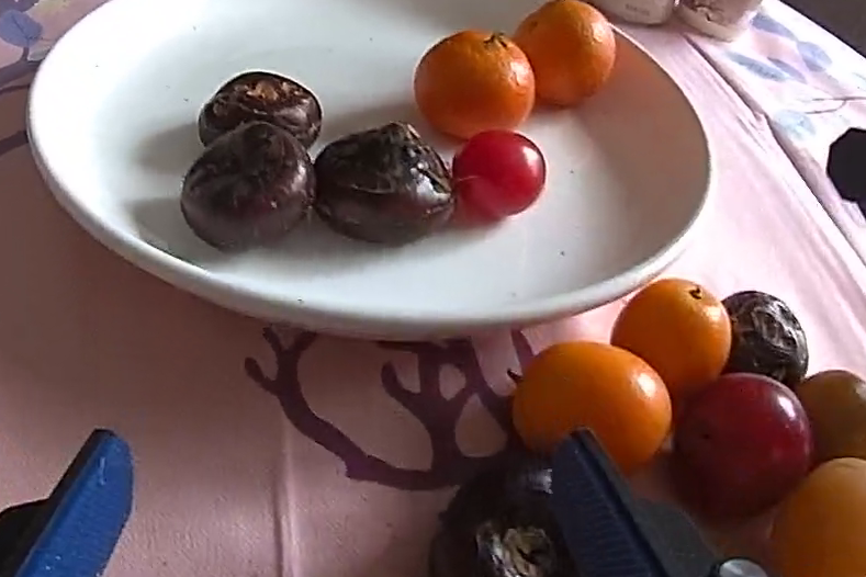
Along the camera's viewing axis, the white plate is 32.2 cm out.
A gripper closing on the dark brown round fruit at 249,187 needs an opening of about 4.0 cm.
The camera is separated from the orange at 603,389 by 15.2 cm.
